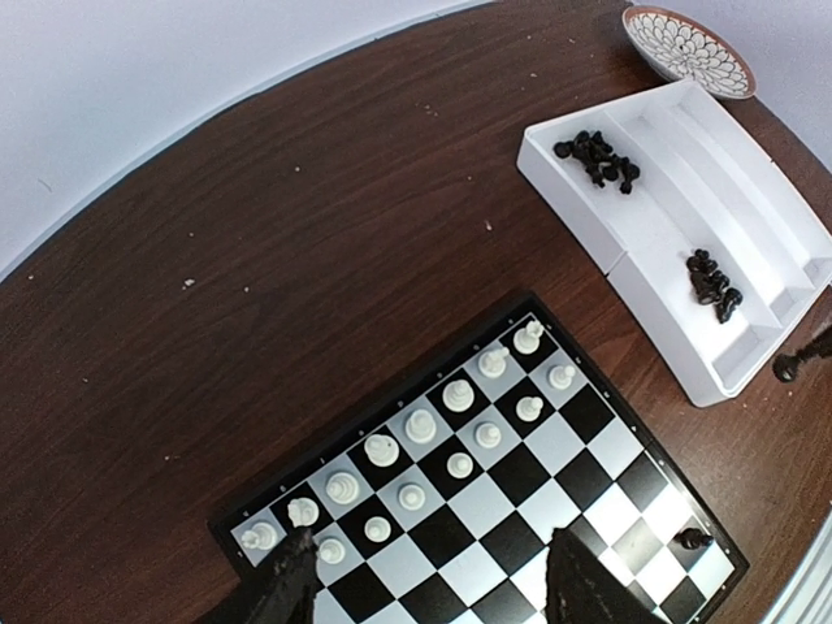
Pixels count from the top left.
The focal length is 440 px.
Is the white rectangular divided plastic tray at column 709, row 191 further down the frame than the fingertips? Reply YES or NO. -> NO.
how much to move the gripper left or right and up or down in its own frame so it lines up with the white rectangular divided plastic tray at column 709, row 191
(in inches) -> 11.2 inches to the right, 2.3 inches up.
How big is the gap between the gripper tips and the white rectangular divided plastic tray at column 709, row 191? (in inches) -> Roughly 17.5 inches.
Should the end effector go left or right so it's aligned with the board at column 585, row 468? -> Right.
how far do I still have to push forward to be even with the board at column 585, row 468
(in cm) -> Roughly 14.2 centimeters.
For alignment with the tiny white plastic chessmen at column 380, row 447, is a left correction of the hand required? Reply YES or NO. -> YES.
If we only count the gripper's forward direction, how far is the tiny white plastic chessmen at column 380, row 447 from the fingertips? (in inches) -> Roughly 5.7 inches.
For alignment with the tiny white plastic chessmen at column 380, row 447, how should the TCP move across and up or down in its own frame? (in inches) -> 1.3 inches to the left, 3.6 inches down.
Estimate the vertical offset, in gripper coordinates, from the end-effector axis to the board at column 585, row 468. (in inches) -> 4.3 inches down.
